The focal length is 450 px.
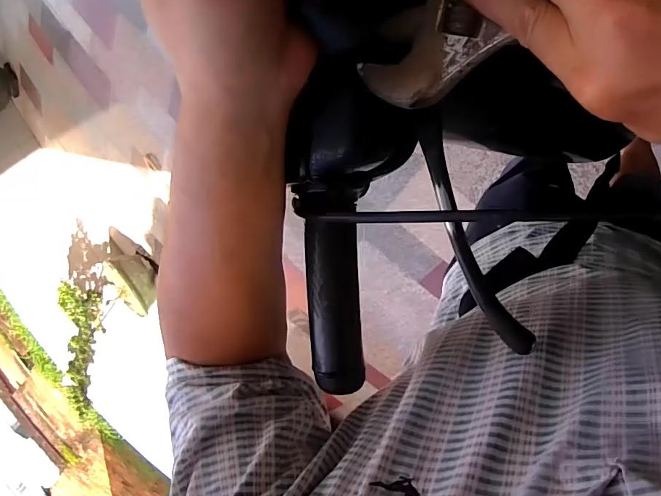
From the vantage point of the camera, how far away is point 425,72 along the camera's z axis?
185mm

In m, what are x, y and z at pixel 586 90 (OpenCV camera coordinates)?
(0.084, -0.052, 0.123)

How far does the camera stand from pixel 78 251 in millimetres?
3598

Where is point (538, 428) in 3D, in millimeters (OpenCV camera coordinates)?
(104, 100, 206)

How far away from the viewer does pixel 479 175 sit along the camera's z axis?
1404 millimetres

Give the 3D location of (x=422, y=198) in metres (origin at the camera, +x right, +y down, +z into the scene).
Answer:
(0.332, -0.180, 1.583)

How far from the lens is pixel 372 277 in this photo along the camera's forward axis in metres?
2.067

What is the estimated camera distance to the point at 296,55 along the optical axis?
17.4cm

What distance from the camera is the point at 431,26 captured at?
184 mm

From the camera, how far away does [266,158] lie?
213mm

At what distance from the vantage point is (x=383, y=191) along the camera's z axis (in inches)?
66.03

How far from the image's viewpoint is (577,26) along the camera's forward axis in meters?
0.120
